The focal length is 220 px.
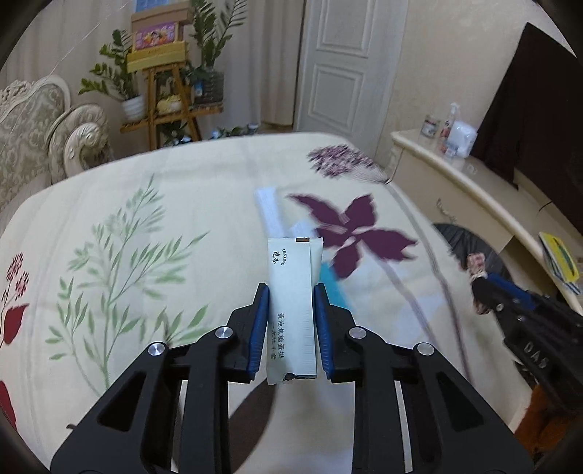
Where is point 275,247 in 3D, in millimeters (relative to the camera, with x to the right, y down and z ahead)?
(-10, 7, 137)

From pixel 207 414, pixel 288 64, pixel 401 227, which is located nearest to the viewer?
pixel 207 414

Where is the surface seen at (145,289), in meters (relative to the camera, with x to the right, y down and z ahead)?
(-0.122, 0.045, 0.155)

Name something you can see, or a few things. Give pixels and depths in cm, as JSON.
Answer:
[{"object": "pale green sachet", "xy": [293, 292], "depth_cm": 11.8}, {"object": "flowered table cloth", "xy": [146, 219], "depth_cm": 21.0}]

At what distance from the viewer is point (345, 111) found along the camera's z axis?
1514mm

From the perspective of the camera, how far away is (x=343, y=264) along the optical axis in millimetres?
192

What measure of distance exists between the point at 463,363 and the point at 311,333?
0.146 meters

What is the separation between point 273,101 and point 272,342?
2.106 meters

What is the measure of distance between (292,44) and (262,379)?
2.163m

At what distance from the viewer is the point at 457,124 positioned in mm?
710

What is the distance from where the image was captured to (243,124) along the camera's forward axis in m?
1.808

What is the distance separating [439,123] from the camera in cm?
92.0

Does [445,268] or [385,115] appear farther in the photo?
[385,115]

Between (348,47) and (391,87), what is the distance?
46.9cm

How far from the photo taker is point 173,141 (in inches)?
40.86

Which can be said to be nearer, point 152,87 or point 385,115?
point 152,87

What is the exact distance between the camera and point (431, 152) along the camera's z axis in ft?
2.383

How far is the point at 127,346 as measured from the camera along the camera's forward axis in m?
0.119
